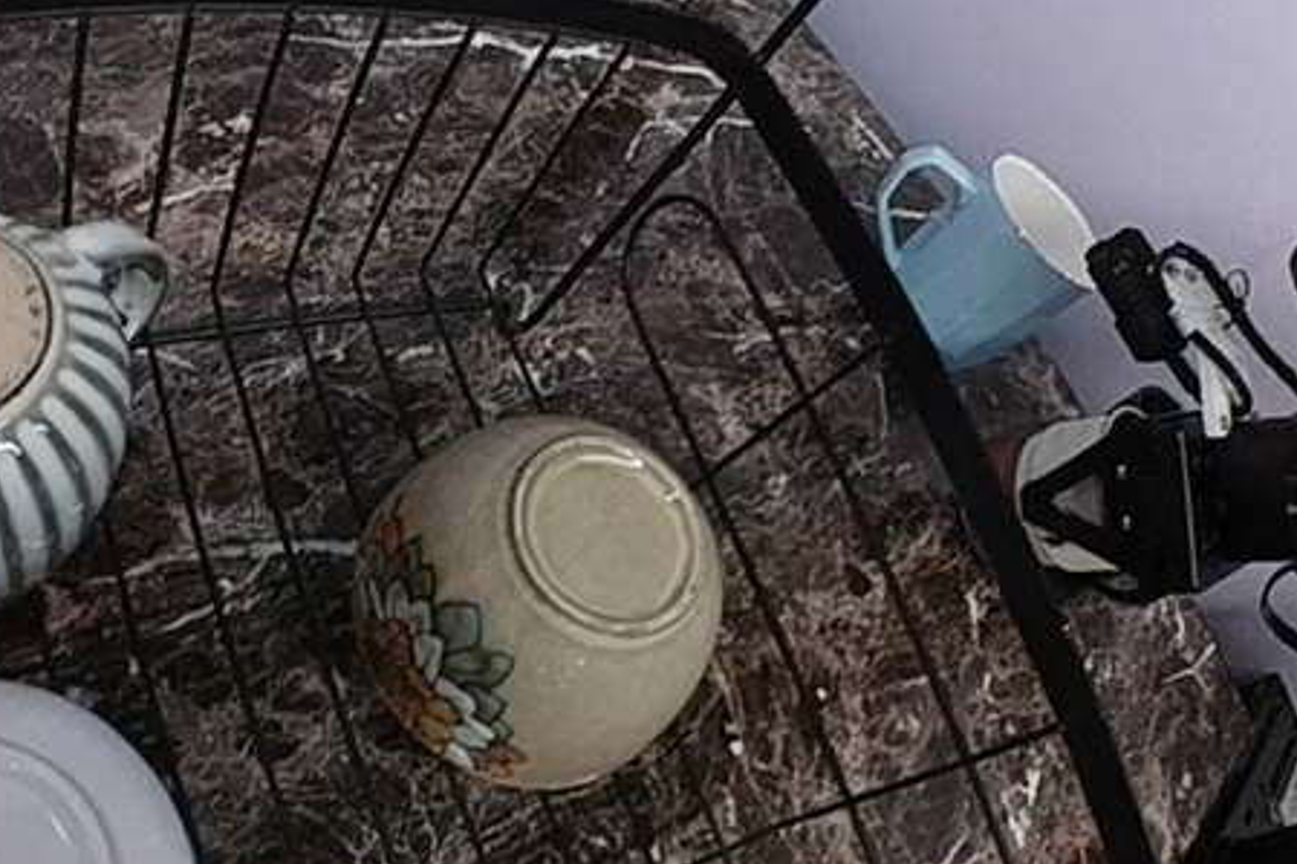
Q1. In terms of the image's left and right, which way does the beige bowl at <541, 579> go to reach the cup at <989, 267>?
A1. right

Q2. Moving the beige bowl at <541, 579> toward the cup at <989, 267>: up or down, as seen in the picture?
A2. up

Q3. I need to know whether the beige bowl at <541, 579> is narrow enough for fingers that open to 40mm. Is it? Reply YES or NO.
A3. NO

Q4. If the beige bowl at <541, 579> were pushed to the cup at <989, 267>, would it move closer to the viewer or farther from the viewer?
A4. farther

